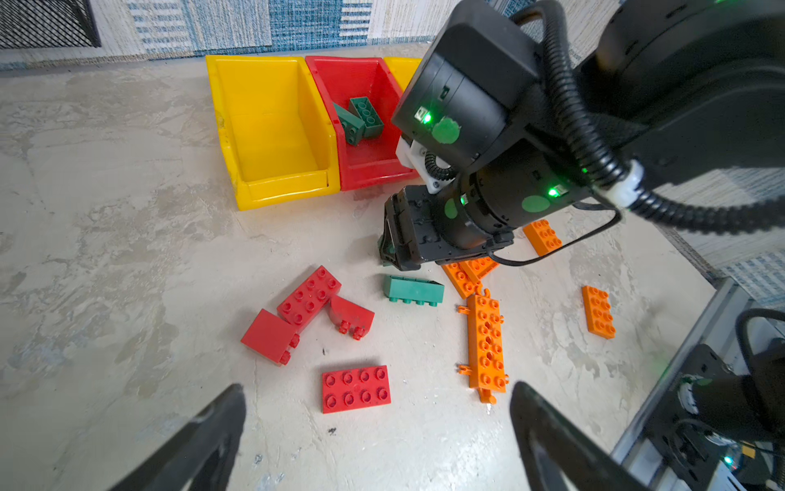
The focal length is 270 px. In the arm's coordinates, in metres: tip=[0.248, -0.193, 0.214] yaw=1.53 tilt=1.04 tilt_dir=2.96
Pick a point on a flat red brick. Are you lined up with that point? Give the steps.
Flat red brick: at (356, 389)
Where the gripper would land if it went straight down: (327, 411)
Offset right in the picture: about 0.025 m
Offset up in the picture: about 0.017 m
Picture right, in the arm's axes = (cos(yaw), sin(yaw)) = (cos(1.53), sin(1.53)) = (0.041, 0.999)
Picture up, in the arm's axes = (-sin(yaw), cos(yaw)) = (-0.999, 0.041)
Move = offset right * picture right + offset up * picture up = 0.025 * (0.041, 0.999) + 0.017 * (-0.999, 0.041) = (-0.016, 0.026) m
Target = tip + move = (0.248, -0.193) + (-0.016, 0.026) = (0.232, -0.167) m
Distance to move = sqrt((-0.016)^2 + 0.026^2) = 0.031 m
Lined up (within 0.02 m)? 0.031 >= 0.02, so no
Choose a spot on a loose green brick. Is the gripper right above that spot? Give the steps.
Loose green brick: at (414, 289)
Where the gripper would land if it went straight down: (327, 411)
Offset right in the picture: about 0.088 m
Offset up in the picture: about 0.112 m
Picture right, in the arm's axes = (cos(yaw), sin(yaw)) = (cos(1.53), sin(1.53)) = (0.041, 0.999)
Picture up, in the arm's axes = (-sin(yaw), cos(yaw)) = (-0.999, 0.041)
Move = offset right * picture right + offset up * picture up = 0.088 * (0.041, 0.999) + 0.112 * (-0.999, 0.041) = (-0.108, 0.093) m
Target = tip + move = (0.248, -0.193) + (-0.108, 0.093) = (0.140, -0.100) m
Distance to move = sqrt((-0.108)^2 + 0.093^2) = 0.143 m
Lined up (within 0.02 m)? 0.143 >= 0.02, so no
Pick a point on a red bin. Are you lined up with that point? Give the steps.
Red bin: at (369, 174)
Where the gripper would land if it went straight down: (327, 411)
Offset right in the picture: about 0.031 m
Offset up in the picture: about 0.249 m
Picture right, in the arm's axes = (cos(yaw), sin(yaw)) = (cos(1.53), sin(1.53)) = (0.041, 0.999)
Picture up, in the arm's axes = (-sin(yaw), cos(yaw)) = (-0.999, 0.041)
Move = offset right * picture right + offset up * picture up = 0.031 * (0.041, 0.999) + 0.249 * (-0.999, 0.041) = (-0.247, 0.041) m
Target = tip + move = (0.248, -0.193) + (-0.247, 0.041) = (0.001, -0.152) m
Distance to move = sqrt((-0.247)^2 + 0.041^2) = 0.250 m
Lined up (within 0.02 m)? 0.250 >= 0.02, so no
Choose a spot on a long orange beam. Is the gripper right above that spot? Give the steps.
Long orange beam: at (487, 344)
Where the gripper would land if it went straight down: (327, 411)
Offset right in the picture: about 0.172 m
Offset up in the picture: about 0.059 m
Picture right, in the arm's axes = (cos(yaw), sin(yaw)) = (cos(1.53), sin(1.53)) = (0.041, 0.999)
Picture up, in the arm's axes = (-sin(yaw), cos(yaw)) = (-0.999, 0.041)
Move = offset right * picture right + offset up * picture up = 0.172 * (0.041, 0.999) + 0.059 * (-0.999, 0.041) = (-0.052, 0.174) m
Target = tip + move = (0.248, -0.193) + (-0.052, 0.174) = (0.196, -0.019) m
Distance to move = sqrt((-0.052)^2 + 0.174^2) = 0.182 m
Lined up (within 0.02 m)? 0.182 >= 0.02, so no
